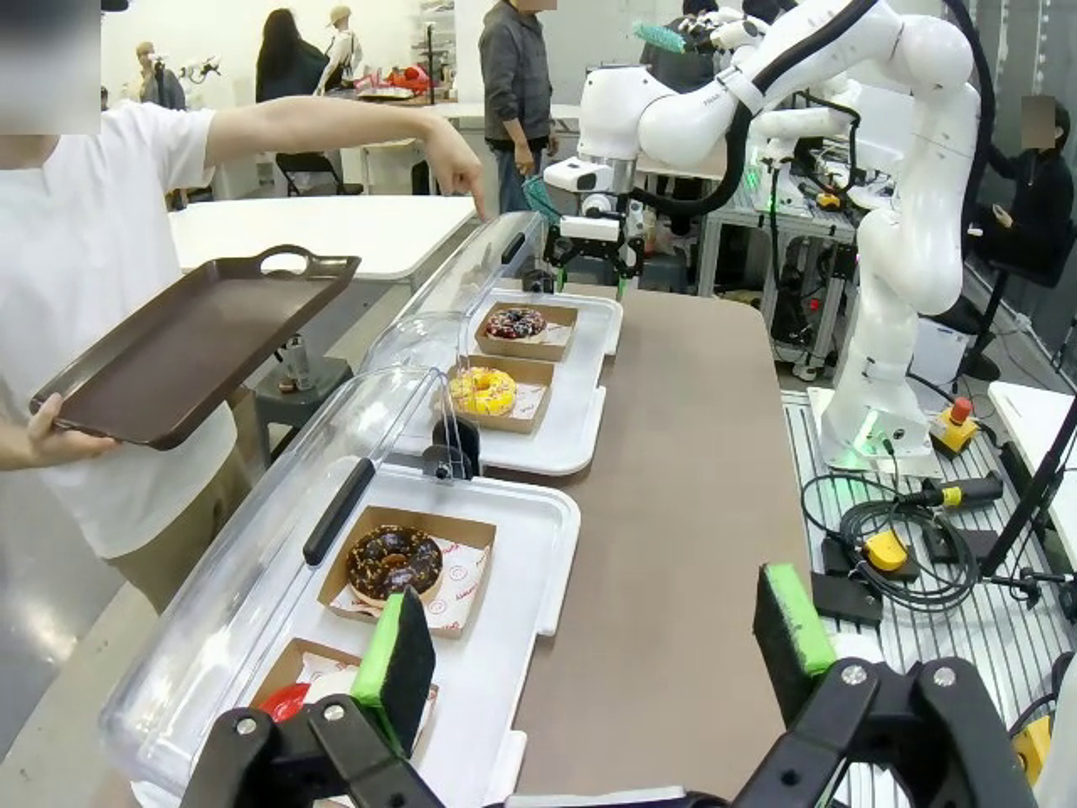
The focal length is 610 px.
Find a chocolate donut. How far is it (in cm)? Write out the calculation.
Position in the image: (514, 324)
Edge pixels: (487, 324), (546, 324)
Size in pixels = 546 - 487 = 59 px
Real size ≈ 9.2 cm
Distance from the camera = focal length × real size / size in pixels = 610 × 9.2 / 59 = 95.1 cm
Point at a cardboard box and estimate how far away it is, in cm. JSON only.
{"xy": [559, 315], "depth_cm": 99.6}
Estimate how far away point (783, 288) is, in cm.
278.2
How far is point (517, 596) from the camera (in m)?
0.559
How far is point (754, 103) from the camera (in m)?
0.646
